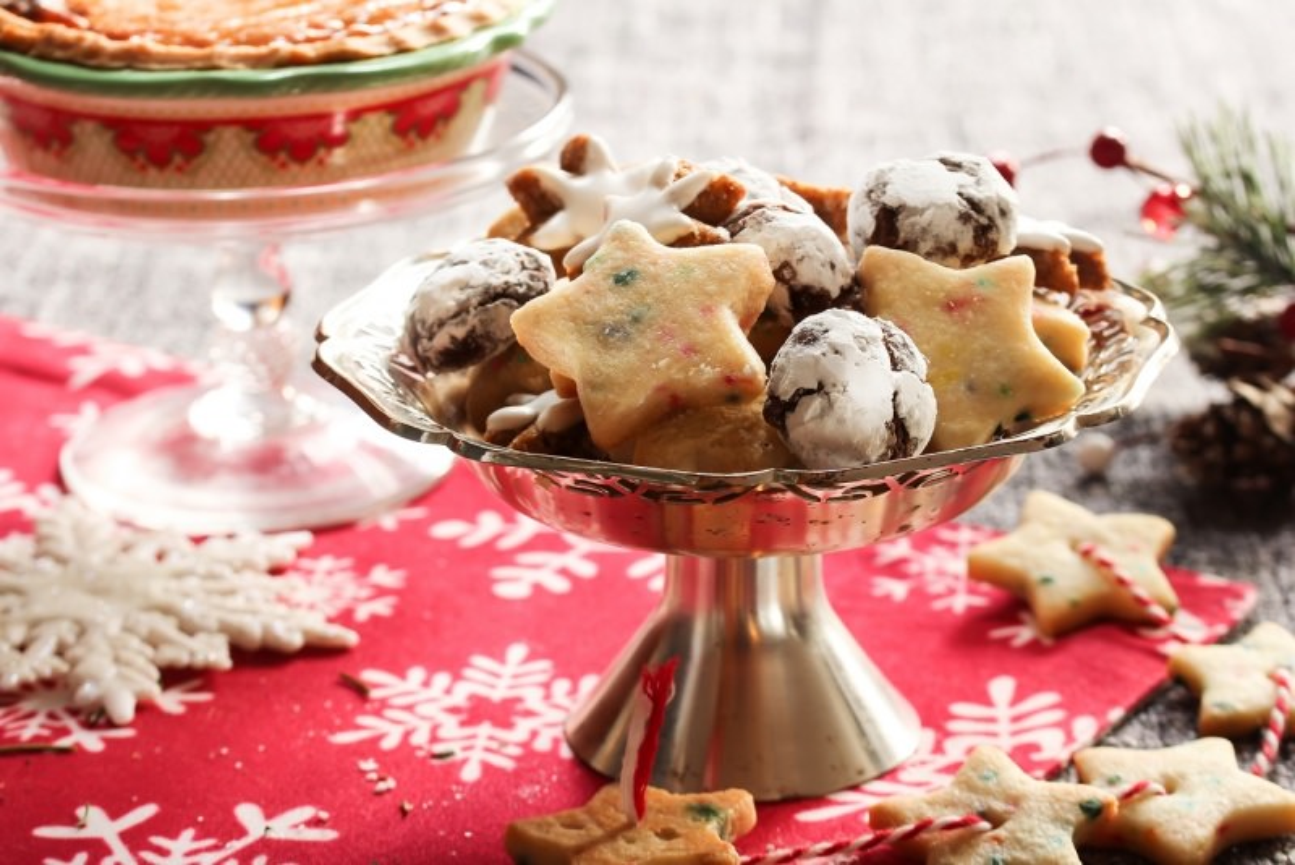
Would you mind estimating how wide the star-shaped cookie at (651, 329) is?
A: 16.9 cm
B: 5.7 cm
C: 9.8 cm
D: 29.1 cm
B: 5.7 cm
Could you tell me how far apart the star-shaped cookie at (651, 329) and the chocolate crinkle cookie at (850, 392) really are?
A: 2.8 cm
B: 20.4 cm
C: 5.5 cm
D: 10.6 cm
C: 5.5 cm
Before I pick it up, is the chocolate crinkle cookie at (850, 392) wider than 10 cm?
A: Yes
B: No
B: No
